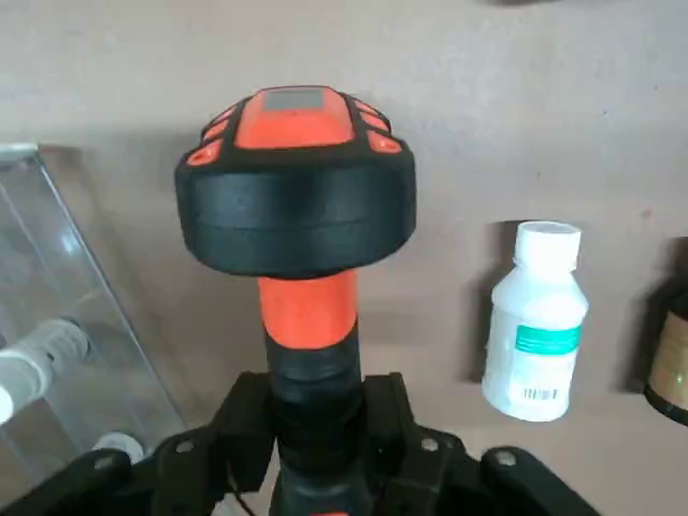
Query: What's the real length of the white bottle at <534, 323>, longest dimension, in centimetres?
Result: Somewhere around 10.4 centimetres.
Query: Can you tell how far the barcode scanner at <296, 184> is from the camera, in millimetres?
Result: Somewhere near 80 millimetres.
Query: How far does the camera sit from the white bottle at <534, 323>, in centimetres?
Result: 20.1 centimetres.
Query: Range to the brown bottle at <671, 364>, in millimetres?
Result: It's 226 millimetres away.
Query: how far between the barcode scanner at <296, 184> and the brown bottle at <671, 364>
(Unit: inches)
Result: Around 9.8 inches, point to point.
